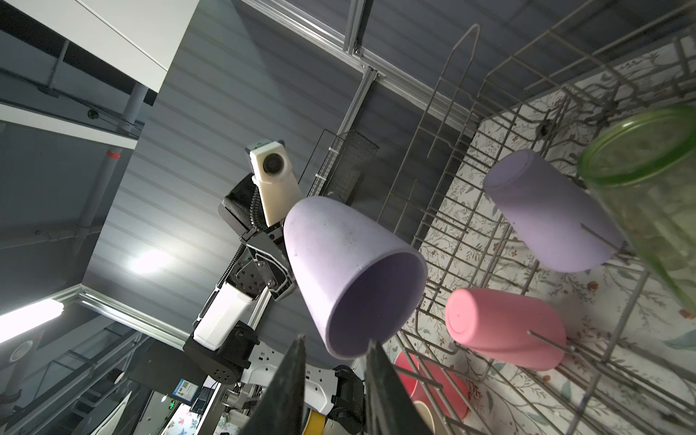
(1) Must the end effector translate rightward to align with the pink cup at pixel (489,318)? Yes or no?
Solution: yes
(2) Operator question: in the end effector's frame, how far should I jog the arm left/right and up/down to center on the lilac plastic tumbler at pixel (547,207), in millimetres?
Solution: 217 mm right and 20 mm down
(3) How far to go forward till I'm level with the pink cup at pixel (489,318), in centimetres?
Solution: 13.0 cm
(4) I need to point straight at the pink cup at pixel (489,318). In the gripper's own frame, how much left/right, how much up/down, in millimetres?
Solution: 166 mm right and 127 mm down
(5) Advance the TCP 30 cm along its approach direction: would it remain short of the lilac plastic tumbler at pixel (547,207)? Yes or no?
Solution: no
